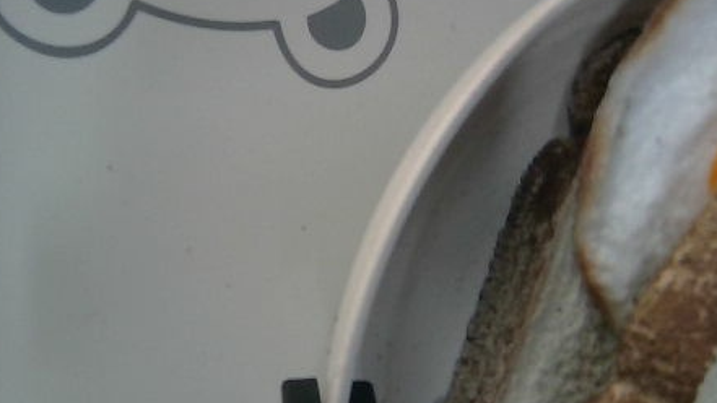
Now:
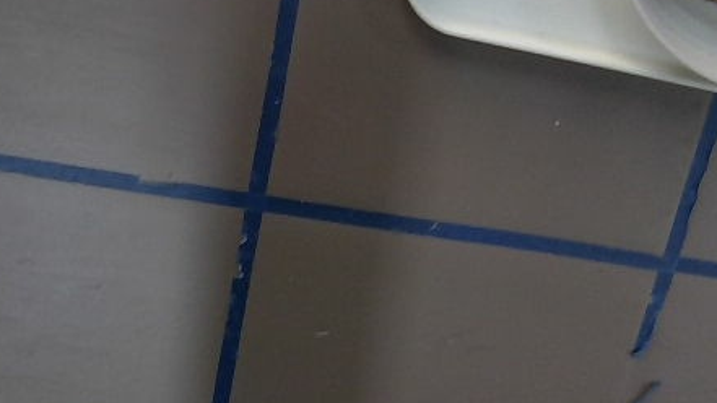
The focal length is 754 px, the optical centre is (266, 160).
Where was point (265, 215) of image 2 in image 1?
out of view
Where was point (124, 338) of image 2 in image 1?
out of view
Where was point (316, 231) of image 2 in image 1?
out of view
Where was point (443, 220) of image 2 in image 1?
out of view
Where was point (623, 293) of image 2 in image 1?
out of view
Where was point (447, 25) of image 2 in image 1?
out of view
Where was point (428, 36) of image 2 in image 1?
out of view
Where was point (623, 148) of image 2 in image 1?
out of view
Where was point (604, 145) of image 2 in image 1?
out of view
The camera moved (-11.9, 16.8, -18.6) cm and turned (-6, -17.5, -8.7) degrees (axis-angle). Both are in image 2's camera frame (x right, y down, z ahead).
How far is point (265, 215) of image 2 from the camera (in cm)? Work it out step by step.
Match in image 1: out of view, so can't triangulate
Depth by eye ~ 42.0 cm
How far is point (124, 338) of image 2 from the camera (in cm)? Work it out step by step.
Match in image 1: out of view, so can't triangulate
Depth by eye ~ 43.5 cm
